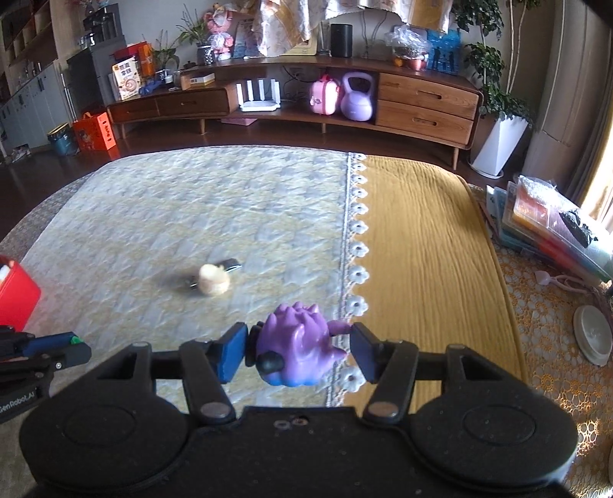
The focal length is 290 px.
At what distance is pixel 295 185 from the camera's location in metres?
0.38

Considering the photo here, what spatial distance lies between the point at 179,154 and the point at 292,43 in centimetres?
135.3

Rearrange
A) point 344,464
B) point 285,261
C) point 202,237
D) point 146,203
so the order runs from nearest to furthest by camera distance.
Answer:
point 344,464, point 285,261, point 202,237, point 146,203

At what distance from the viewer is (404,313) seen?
246mm

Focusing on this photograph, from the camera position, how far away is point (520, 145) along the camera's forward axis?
1.18m

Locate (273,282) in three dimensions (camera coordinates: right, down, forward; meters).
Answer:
(-0.026, 0.020, 0.274)

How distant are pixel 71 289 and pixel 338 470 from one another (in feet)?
1.23

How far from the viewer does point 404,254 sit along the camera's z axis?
0.29m

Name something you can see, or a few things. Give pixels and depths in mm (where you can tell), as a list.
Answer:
- purple spiky toy [297,351]: 121 mm
- white lid [592,335]
- yellow cover [422,249]: 298 mm

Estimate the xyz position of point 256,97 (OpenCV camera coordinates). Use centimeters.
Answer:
(-27.4, -101.7, 155.3)

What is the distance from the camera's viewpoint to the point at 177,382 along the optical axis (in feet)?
0.68

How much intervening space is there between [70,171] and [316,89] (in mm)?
1989

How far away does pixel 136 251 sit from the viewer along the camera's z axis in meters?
0.31

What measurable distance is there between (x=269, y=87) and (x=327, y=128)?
44.3 cm

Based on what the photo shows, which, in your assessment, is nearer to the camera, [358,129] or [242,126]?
[358,129]

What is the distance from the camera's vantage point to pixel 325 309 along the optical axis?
0.25 m

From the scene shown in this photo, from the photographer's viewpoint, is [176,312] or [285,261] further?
[285,261]

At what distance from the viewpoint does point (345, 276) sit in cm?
27.6
